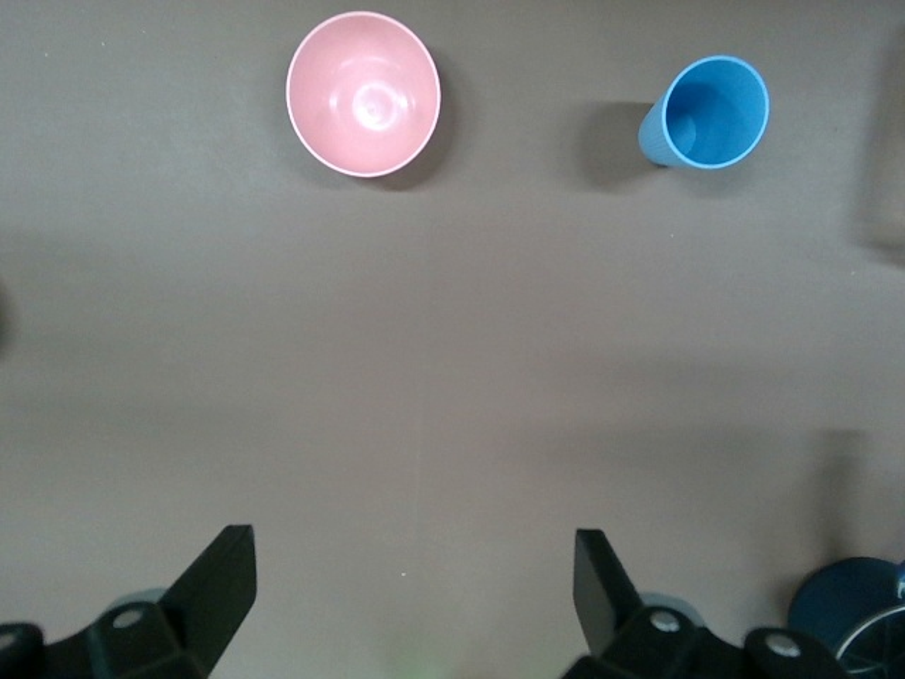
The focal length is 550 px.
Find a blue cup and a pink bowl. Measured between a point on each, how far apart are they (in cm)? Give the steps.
Blue cup: pixel (704, 123), depth ~ 50.4 cm
Pink bowl: pixel (362, 84), depth ~ 50.8 cm
Gap in the image plane ~ 32.0 cm
Depth gap = 50.8 - 50.4 = 0.4 cm
Distance = sqrt(gap in the image plane**2 + depth gap**2) = sqrt(32.0**2 + 0.4**2) = 32.0 cm
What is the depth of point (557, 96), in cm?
51.9
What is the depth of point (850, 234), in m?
0.538
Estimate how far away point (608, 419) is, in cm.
58.3
